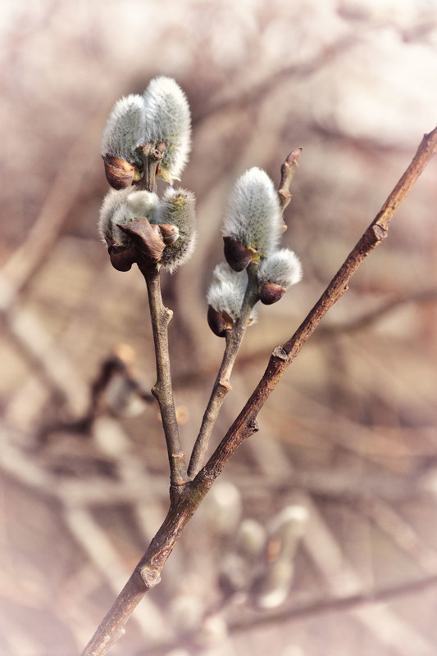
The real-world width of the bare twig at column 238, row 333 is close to 0.3 cm.
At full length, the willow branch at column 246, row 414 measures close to 11.6 cm.
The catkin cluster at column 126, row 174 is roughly 1.7 cm across.
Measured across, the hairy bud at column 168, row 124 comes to 0.9 cm.
